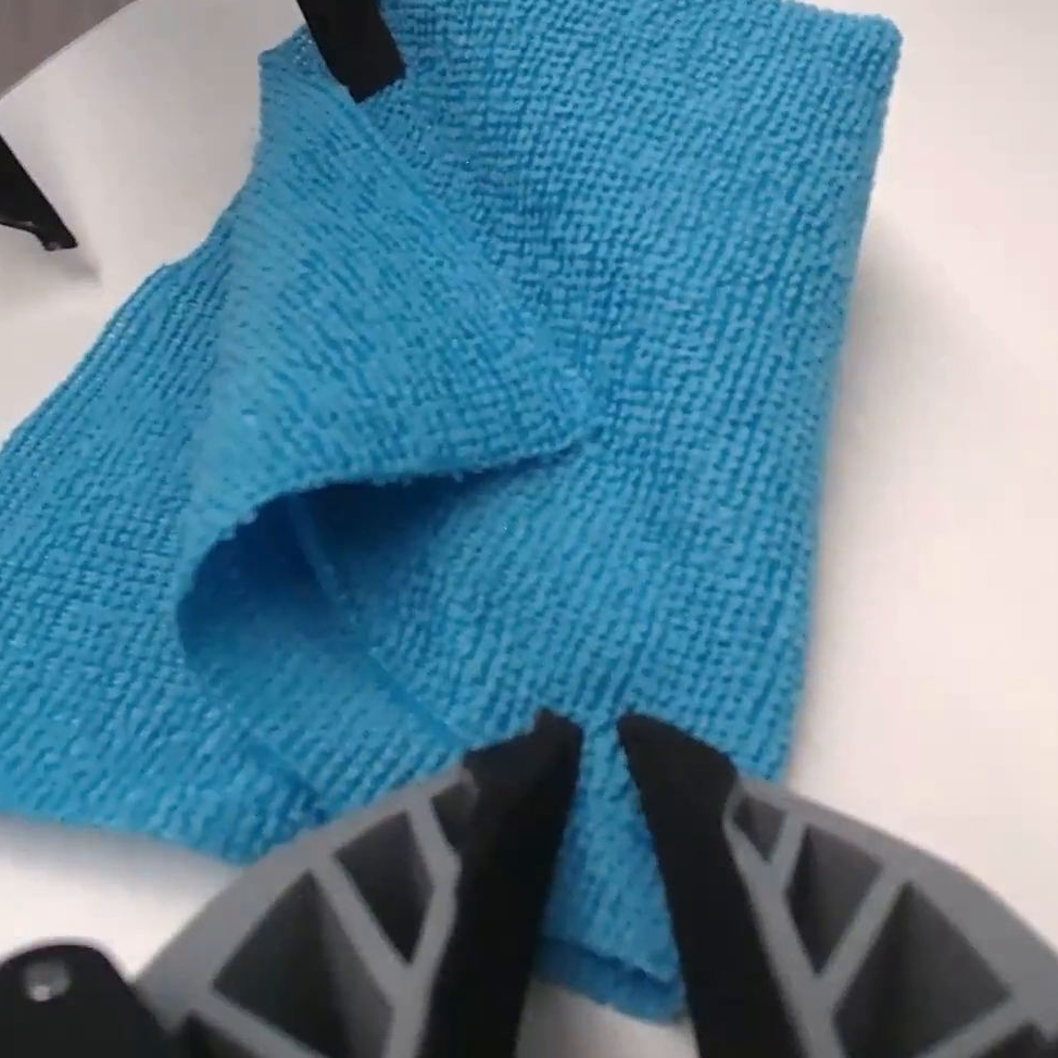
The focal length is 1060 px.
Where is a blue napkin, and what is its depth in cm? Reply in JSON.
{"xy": [587, 286], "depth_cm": 15.5}
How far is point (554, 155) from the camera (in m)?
0.16
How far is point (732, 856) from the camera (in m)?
0.09
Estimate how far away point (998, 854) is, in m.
0.12
